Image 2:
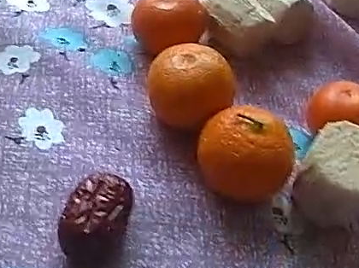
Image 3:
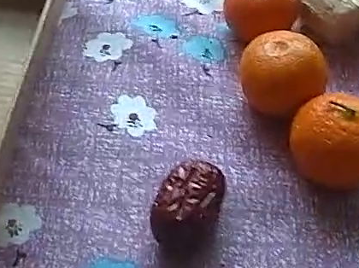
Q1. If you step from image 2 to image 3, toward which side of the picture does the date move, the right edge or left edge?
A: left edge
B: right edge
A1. B: right edge

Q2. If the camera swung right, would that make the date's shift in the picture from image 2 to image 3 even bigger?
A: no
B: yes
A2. A: no

